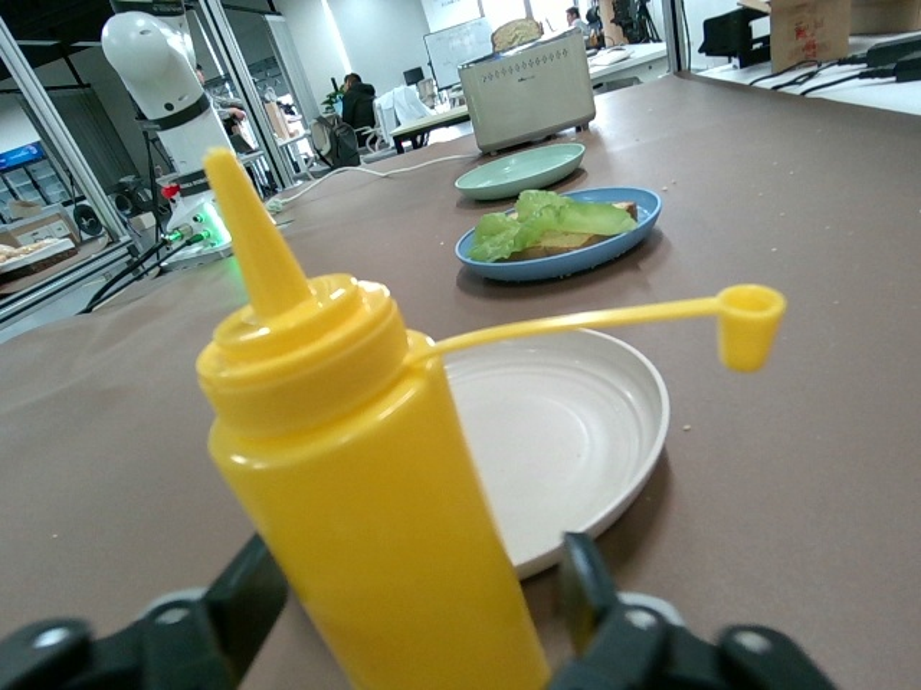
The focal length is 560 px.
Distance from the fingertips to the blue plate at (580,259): 0.336 metres.
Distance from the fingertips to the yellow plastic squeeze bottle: 0.090 metres.
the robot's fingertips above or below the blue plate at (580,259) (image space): Below.
